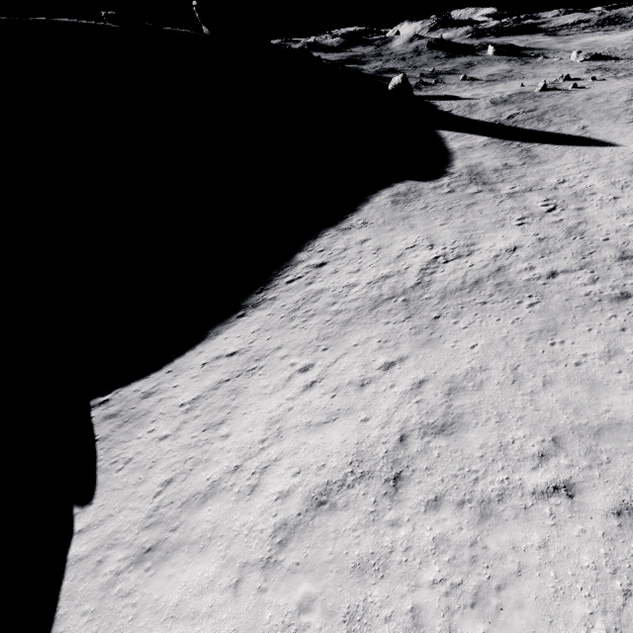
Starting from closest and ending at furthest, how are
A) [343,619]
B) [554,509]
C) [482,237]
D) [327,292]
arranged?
1. [343,619]
2. [554,509]
3. [327,292]
4. [482,237]

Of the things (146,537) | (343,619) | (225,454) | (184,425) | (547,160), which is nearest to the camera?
(343,619)

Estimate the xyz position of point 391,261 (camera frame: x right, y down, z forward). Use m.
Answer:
(4.50, -3.31, 19.09)

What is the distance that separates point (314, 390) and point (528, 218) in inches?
735

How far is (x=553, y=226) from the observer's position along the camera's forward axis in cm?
1912

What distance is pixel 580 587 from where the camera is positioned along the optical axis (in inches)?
255

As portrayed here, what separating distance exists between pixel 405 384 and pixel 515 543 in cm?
539

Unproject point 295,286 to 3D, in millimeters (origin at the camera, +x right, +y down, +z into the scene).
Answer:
(-1276, -1809, 18984)

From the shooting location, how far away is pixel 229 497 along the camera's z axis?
966 centimetres

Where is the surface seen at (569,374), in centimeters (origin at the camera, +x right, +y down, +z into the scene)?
(844, 193, 1057)

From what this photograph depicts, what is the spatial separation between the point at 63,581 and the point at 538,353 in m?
16.2

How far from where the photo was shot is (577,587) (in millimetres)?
6477

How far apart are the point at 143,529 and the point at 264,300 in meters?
11.8

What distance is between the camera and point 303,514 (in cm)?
882

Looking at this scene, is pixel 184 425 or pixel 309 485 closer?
pixel 309 485

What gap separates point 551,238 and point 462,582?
1814cm

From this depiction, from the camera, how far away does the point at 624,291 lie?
1331 centimetres

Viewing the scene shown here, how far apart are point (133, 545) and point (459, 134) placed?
49023 mm

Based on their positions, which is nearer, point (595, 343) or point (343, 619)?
point (343, 619)

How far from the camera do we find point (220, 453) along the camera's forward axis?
11023 mm

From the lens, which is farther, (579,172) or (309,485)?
(579,172)

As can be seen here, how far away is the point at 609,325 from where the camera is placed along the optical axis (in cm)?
1194

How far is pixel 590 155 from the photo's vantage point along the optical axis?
28891 millimetres
